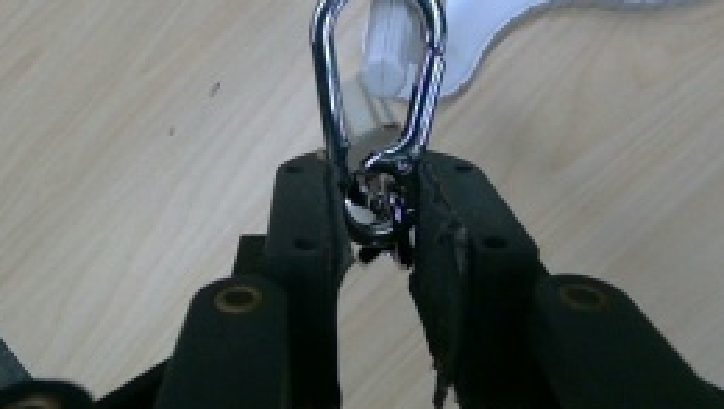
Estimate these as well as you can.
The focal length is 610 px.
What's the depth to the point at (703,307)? The point at (703,307) sits about 299 mm away.
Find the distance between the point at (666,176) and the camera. It's 298 mm away.
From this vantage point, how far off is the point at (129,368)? It's 328 mm away.
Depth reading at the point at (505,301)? 76 mm from the camera.
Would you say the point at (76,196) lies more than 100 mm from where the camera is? yep
